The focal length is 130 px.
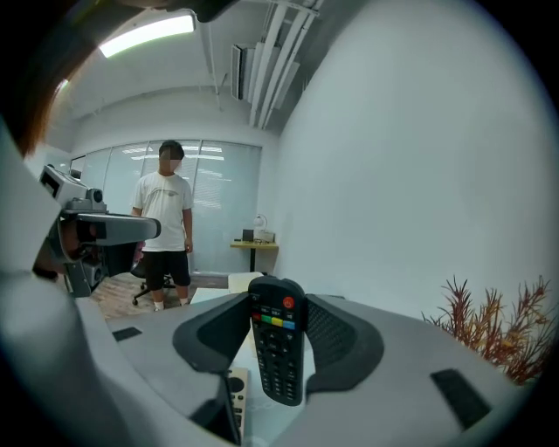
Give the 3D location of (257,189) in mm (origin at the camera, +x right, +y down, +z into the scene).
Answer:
(-369, -685, 2183)

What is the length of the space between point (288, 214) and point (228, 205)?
117.7 centimetres

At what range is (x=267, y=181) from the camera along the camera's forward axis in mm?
2184

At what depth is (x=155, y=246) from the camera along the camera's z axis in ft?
2.682

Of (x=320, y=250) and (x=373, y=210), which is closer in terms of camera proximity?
(x=373, y=210)

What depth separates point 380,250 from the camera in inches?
15.87

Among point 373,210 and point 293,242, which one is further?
point 293,242

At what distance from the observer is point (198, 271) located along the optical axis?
79.94 inches

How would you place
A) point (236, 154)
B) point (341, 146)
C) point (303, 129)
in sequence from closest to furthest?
point (341, 146), point (303, 129), point (236, 154)

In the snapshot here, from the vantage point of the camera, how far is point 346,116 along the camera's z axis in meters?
0.562

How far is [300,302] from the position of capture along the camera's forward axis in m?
0.083

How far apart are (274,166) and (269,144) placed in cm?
43.7

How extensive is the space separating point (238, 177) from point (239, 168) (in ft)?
0.521

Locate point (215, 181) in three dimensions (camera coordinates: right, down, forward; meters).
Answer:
(-1.051, -0.796, 1.996)

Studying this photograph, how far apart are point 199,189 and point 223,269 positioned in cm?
141.3

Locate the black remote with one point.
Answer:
(277, 358)

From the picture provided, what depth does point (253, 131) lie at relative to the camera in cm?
205.5

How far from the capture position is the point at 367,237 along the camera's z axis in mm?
465
